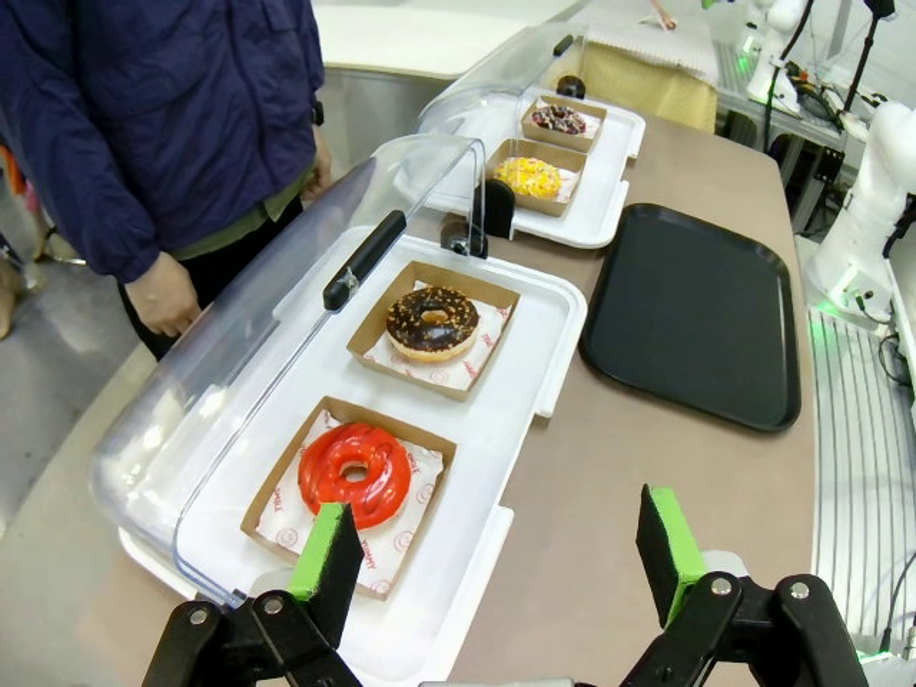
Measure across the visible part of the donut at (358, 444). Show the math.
Actual size ≈ 9.0 cm
Edges: (302, 456), (407, 491)
Size in pixels = √((407 - 302)² + (491 - 456)²) = 111 px
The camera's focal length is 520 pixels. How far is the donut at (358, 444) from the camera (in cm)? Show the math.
Distance = focal length × actual size / size in pixels = 520 × 9.0 / 111 = 42.2 cm
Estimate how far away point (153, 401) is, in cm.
26.6
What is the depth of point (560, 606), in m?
0.371
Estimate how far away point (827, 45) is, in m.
1.572
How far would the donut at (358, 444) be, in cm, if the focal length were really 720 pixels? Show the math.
Distance = focal length × actual size / size in pixels = 720 × 9.0 / 111 = 58.4 cm
